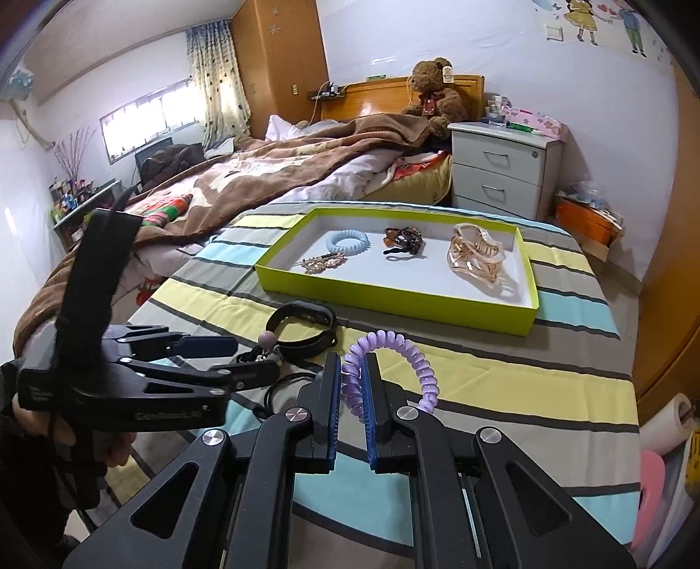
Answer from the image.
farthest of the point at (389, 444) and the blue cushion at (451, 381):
Can't see any blue cushion
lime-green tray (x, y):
(393, 302)
